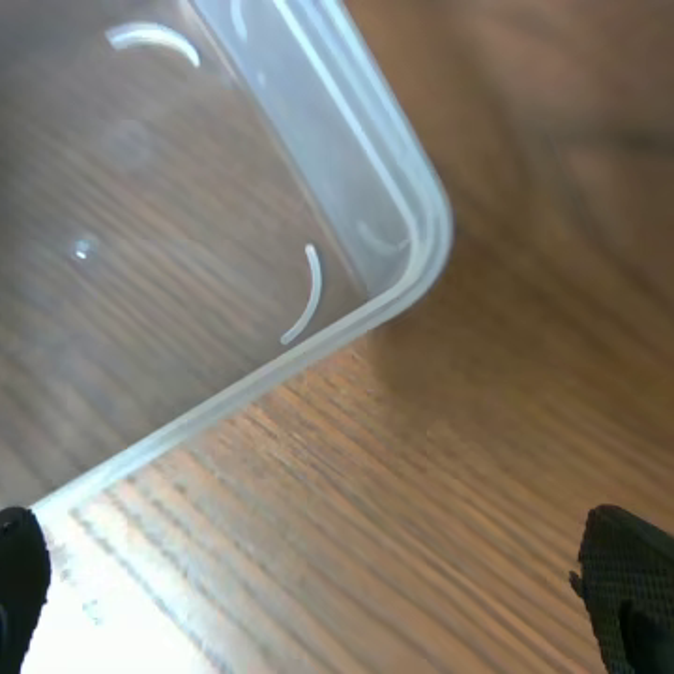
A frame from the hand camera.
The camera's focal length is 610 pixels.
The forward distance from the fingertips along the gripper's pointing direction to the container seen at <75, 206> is 16.8 cm.
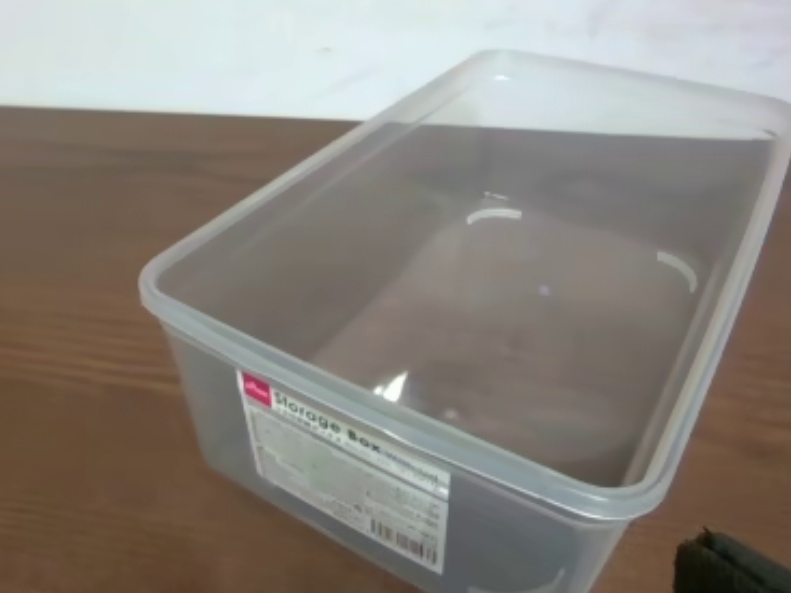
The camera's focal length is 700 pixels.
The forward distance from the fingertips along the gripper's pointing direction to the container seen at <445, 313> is 28.7 cm.
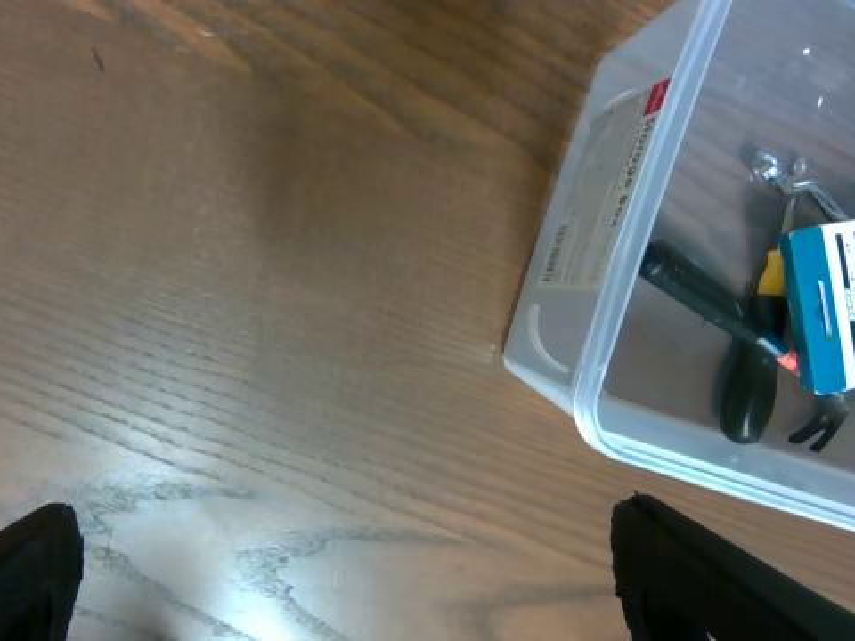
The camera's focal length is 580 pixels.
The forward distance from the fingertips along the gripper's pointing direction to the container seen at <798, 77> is 25.4 cm.
